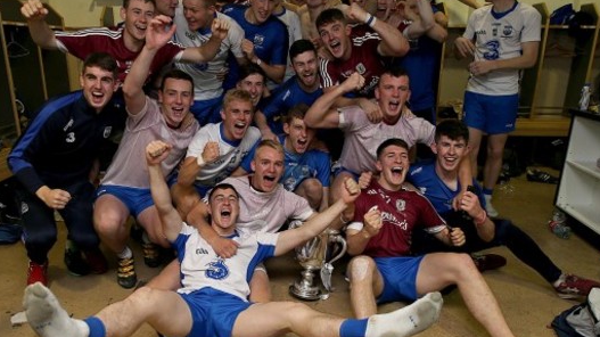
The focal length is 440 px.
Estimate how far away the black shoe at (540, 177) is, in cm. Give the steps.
Edges: (525, 174), (559, 178)
True size across the view: about 30.1 cm
Size in pixels = sqrt((559 - 525)^2 + (178 - 174)^2) = 34 px
Depth = focal length * true size / size in pixels = 440 * 30.1 / 34 = 389.5 cm
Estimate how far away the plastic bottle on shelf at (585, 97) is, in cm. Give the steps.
Edges: (587, 84), (583, 110)
True size across the view: about 17.8 cm
Size in pixels = sqrt((587 - 583)^2 + (110 - 84)^2) = 26 px
Depth = focal length * true size / size in pixels = 440 * 17.8 / 26 = 301.2 cm
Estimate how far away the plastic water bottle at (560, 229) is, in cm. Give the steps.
Edges: (548, 226), (570, 233)
True size across the view: about 15.1 cm
Size in pixels = sqrt((570 - 548)^2 + (233 - 226)^2) = 23 px
Depth = focal length * true size / size in pixels = 440 * 15.1 / 23 = 288.9 cm
